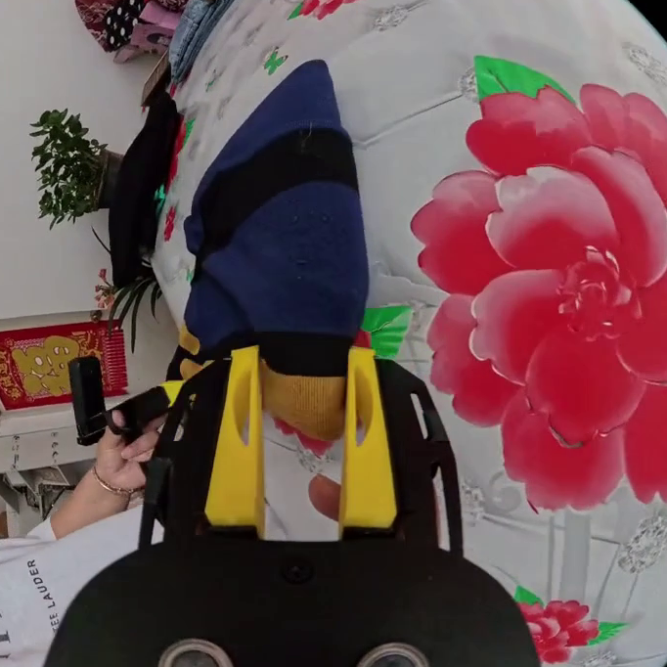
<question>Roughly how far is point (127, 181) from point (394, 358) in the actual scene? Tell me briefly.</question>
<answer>Point (127, 181) and point (394, 358) are 78.5 centimeters apart.</answer>
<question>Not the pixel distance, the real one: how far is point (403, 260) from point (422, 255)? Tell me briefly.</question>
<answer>The direct distance between point (403, 260) and point (422, 255) works out to 1.3 centimeters.</answer>
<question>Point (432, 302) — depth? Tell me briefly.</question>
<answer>Point (432, 302) is at a depth of 14.8 centimeters.</answer>
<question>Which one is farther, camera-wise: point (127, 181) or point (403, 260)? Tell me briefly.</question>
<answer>Between point (127, 181) and point (403, 260), the more distant from the lens is point (127, 181).</answer>
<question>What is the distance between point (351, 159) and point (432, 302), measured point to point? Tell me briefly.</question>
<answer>A string stretched from point (351, 159) to point (432, 302) would measure 10.3 centimeters.</answer>
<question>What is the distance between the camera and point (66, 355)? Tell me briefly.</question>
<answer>The z-distance from the camera to point (66, 355) is 134.7 centimeters.</answer>
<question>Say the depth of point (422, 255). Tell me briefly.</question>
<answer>The depth of point (422, 255) is 15.0 centimeters.</answer>
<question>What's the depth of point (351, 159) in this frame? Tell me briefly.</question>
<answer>The range from the camera to point (351, 159) is 16.0 centimeters.</answer>
